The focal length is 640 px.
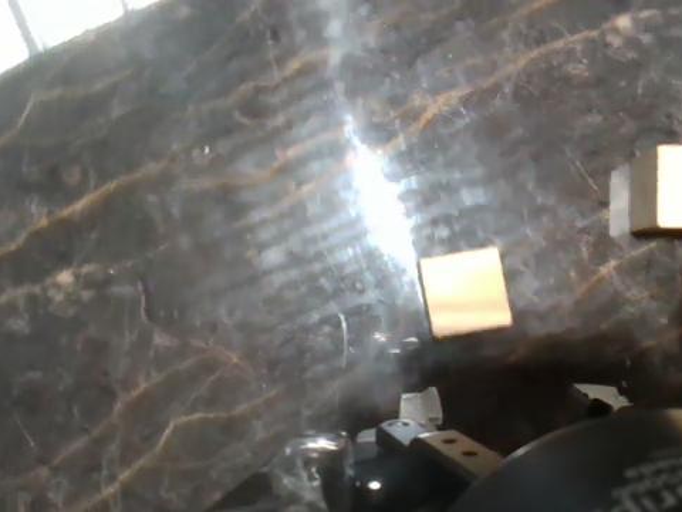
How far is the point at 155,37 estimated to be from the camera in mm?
268

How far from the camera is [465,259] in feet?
0.803

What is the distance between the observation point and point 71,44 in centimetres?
27.3

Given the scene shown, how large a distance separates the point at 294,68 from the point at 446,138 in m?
0.067

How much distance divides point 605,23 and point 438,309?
130 mm

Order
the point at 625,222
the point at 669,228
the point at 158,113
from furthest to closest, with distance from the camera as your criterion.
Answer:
the point at 158,113 > the point at 625,222 > the point at 669,228

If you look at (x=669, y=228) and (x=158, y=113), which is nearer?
(x=669, y=228)

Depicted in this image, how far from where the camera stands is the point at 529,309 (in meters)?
0.247

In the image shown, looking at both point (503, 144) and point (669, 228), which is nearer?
point (669, 228)

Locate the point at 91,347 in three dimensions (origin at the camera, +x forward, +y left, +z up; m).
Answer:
(0.266, 0.099, -0.036)

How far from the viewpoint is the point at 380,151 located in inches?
10.06

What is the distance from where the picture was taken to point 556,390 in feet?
0.802

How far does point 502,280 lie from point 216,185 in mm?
119

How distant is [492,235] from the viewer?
250 millimetres

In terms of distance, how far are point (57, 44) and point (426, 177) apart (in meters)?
0.160

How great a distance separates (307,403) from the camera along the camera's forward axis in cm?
25.5

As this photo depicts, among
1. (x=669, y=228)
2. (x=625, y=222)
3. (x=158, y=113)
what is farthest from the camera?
(x=158, y=113)

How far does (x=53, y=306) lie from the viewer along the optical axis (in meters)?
0.268

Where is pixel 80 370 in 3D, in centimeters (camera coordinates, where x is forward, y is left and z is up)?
(26.6, 10.3, -4.5)

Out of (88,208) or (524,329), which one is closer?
(524,329)

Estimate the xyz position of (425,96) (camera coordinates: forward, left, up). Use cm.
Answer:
(25.4, -3.4, 6.4)

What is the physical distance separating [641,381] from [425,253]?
97 mm

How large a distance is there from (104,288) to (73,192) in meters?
0.040
